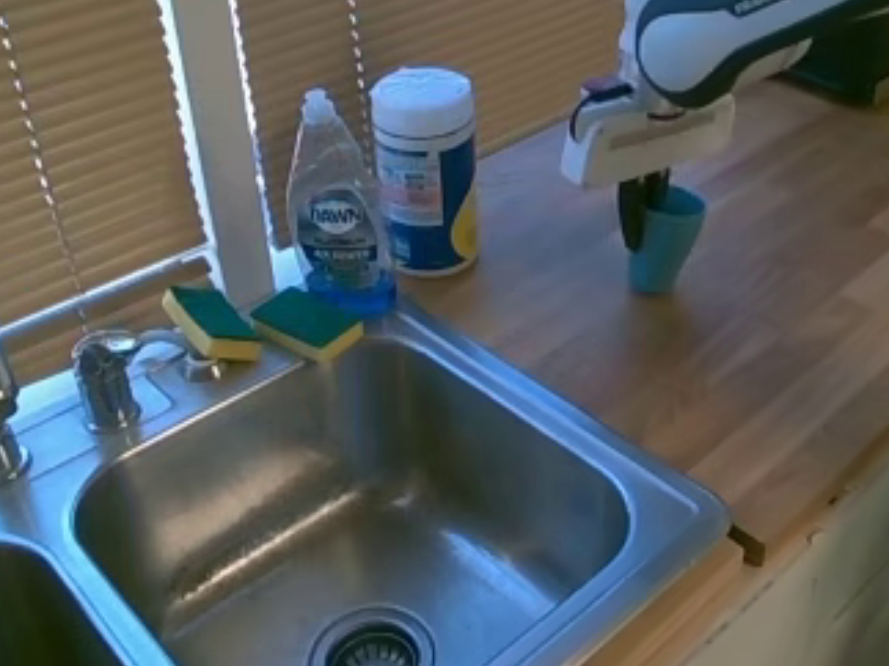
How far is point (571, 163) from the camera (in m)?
1.052
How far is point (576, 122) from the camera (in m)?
1.030
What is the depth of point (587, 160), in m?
1.040
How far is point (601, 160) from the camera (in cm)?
105.1
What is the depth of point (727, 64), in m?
0.874
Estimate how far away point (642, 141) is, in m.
1.073
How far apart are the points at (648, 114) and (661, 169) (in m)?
0.081
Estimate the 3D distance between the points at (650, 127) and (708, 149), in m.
0.093
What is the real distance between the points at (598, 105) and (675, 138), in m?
0.106
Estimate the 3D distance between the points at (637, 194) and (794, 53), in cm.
22.9
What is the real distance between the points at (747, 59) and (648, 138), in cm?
22.2
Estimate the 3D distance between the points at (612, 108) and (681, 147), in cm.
10.5
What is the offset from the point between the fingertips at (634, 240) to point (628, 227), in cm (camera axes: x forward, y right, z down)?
-1.8, -0.8, -1.5
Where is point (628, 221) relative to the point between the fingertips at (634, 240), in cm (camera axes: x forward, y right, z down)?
-2.2, -0.8, -2.1
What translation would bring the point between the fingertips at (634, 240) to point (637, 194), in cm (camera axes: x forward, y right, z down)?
-5.0, -0.3, -4.9
